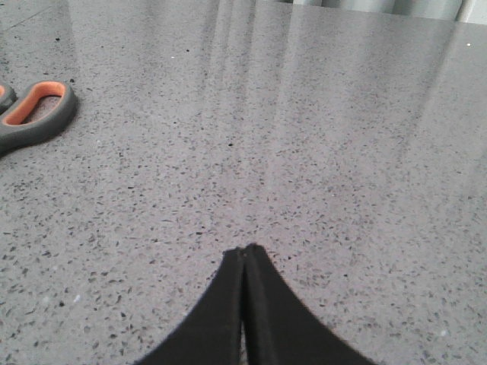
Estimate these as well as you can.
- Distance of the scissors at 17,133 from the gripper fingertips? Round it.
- The scissors at 17,133 is 0.17 m away.
